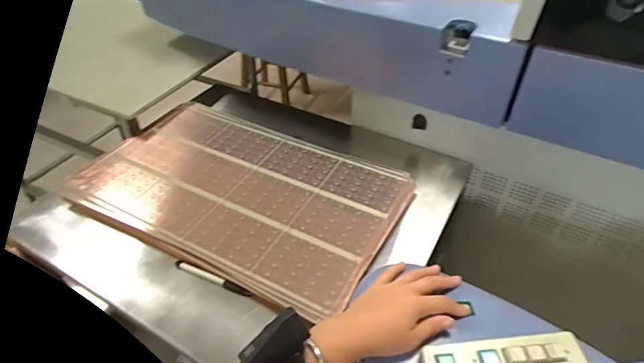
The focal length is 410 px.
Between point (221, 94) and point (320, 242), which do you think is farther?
point (221, 94)

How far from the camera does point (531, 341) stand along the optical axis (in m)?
0.431

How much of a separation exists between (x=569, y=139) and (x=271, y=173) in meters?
0.539

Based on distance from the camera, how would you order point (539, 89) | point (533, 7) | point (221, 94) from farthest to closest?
point (221, 94) > point (539, 89) > point (533, 7)

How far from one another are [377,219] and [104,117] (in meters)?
1.238

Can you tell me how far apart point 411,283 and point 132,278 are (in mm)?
457

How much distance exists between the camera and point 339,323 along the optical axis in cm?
44.2

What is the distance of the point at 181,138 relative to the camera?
2.904ft

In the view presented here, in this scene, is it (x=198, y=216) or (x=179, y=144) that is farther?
(x=179, y=144)

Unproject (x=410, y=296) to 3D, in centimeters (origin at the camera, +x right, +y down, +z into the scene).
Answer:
(9.9, 12.9, 46.2)

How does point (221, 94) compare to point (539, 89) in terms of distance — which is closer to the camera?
point (539, 89)

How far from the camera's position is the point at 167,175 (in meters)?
0.830

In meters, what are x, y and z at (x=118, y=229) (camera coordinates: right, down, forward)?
(-0.368, 0.086, 0.745)

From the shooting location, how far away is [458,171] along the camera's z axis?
2.928ft

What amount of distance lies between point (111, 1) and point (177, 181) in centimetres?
97.1

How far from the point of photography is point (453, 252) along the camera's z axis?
1032 millimetres

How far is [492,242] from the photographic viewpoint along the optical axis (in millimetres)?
970

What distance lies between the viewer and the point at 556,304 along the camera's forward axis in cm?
95.2

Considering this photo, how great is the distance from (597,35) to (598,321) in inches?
34.39

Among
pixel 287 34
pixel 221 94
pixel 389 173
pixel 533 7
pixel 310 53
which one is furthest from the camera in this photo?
pixel 310 53

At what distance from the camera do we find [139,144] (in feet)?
2.883

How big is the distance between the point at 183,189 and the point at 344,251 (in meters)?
0.339

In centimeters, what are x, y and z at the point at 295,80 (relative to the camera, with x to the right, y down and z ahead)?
(-13.7, -52.6, 214.1)
